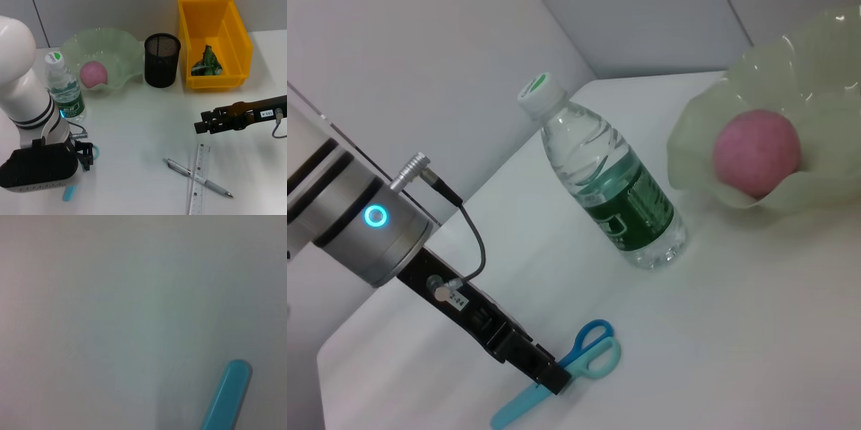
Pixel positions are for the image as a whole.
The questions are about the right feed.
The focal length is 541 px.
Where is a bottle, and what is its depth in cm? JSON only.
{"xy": [619, 198], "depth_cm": 40.7}
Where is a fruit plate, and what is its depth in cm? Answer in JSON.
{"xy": [695, 134], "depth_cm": 47.6}
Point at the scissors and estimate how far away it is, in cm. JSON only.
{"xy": [592, 350], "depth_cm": 41.7}
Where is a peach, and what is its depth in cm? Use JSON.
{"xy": [755, 152], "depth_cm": 39.8}
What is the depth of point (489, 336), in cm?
36.2
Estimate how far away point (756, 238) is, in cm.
40.4
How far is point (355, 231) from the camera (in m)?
0.308
